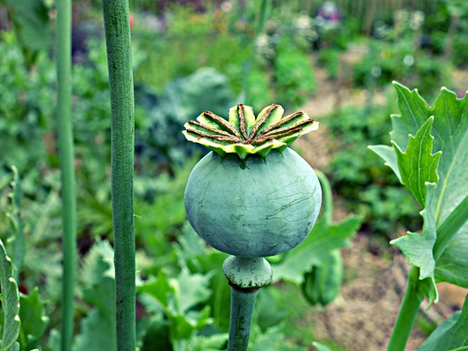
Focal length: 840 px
Question: Between the slender green stalk at 403,322 and the green seed pod at 251,182, what's closest to the camera?
Answer: The green seed pod

Question: depth of pixel 269,188
Answer in centimeters.
Answer: Roughly 26.5 centimeters

Question: Could you estimate how far the seed pod crown is from the camera? Answer in centimeters.
Answer: Roughly 27.1 centimeters

Question: How far are the seed pod crown at 249,131 and the slender green stalk at 403,322 from each other? Answer in centimeters.
Answer: Roughly 13.3 centimeters

Question: What's the range from the camera to pixel 463,187? Answer in centimeters.
Answer: Roughly 36.0 centimeters

Question: Distance, pixel 463,187 to the green seed pod at 251,182? Answer in centimeters.
Answer: Roughly 13.1 centimeters

Question: Does pixel 420,167 fall at a range of less than 15 centimeters from the camera?
Answer: No

